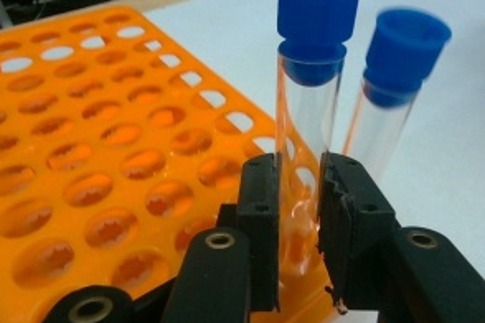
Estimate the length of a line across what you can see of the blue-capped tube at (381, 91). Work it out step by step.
Physical size ≈ 3.6 cm
Opposite edges: (351, 155), (420, 12)
Size in the image = √((420 − 351)² + (155 − 12)²) = 159 px
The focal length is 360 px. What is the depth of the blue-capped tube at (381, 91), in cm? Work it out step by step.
Depth = focal length × physical size ÷ size in the image = 360 × 3.6 ÷ 159 = 8.2 cm
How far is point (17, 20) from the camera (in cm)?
162.0
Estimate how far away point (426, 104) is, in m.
0.262
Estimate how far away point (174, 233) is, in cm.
12.5
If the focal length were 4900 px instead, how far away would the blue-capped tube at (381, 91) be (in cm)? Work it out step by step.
Depth = focal length × physical size ÷ size in the image = 4900 × 3.6 ÷ 159 = 110.9 cm
